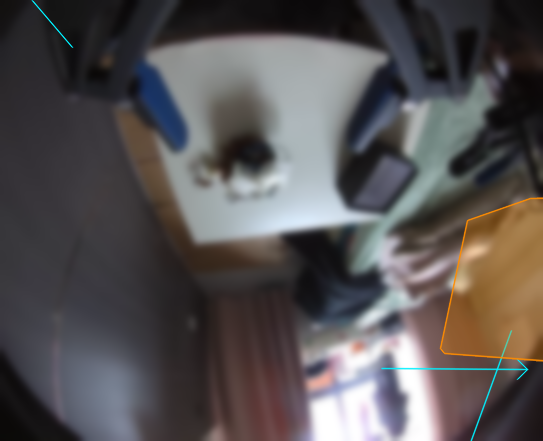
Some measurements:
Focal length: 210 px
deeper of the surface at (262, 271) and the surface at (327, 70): the surface at (262, 271)
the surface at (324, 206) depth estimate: 402 mm
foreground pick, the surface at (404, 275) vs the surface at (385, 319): the surface at (404, 275)
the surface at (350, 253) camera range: 707 mm
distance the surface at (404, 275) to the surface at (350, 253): 221 mm
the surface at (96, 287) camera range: 405 mm
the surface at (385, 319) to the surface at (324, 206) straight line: 1710 mm
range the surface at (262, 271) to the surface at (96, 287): 1177 mm
